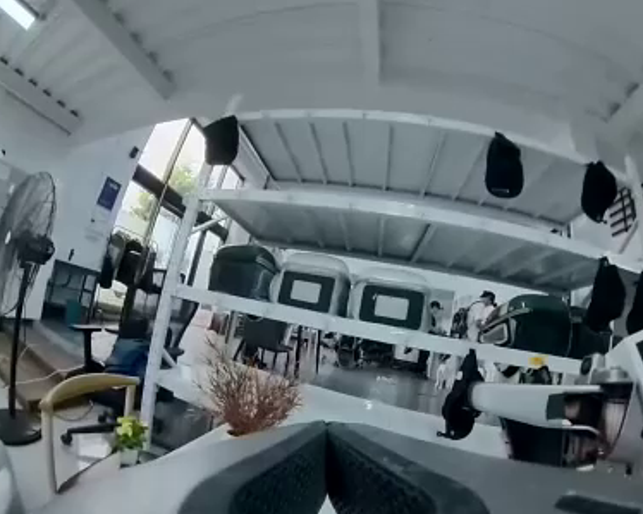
Which is further off, pixel (148, 327) or pixel (148, 188)?
Pixel (148, 188)
need distance pixel (406, 200) to pixel (148, 188)
4.57 m
Is the distance from the camera to pixel (490, 353) smaller than the distance from the camera to pixel (370, 241)? Yes or no?
Yes
dist pixel (490, 353) to pixel (141, 327)?
1.80 m
Give the depth of pixel (406, 200) relative to the camera.
1.54 m
